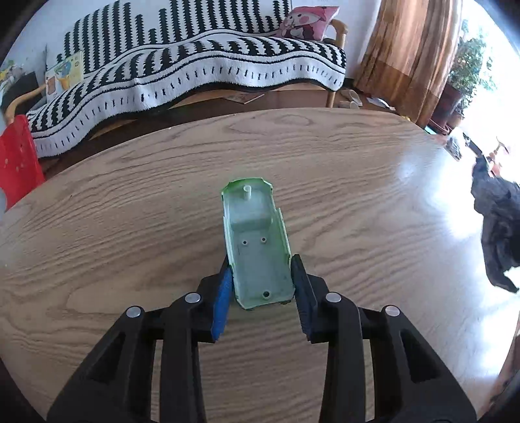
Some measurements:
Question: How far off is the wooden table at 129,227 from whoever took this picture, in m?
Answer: approx. 0.143 m

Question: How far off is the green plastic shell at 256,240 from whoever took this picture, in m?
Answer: approx. 0.117 m

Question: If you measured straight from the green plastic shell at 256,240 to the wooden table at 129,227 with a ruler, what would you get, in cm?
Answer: approx. 11.1 cm

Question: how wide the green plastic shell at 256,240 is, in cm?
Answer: approx. 3.6 cm

